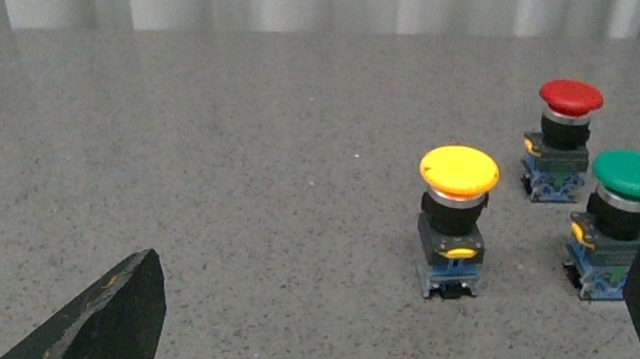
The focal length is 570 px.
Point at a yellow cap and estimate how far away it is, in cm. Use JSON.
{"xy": [453, 170], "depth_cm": 27.7}
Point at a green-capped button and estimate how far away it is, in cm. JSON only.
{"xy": [630, 174], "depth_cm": 27.8}
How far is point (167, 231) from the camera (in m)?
0.353
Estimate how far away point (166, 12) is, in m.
0.689
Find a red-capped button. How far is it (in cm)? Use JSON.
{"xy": [570, 99], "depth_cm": 35.1}
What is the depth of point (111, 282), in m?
0.085
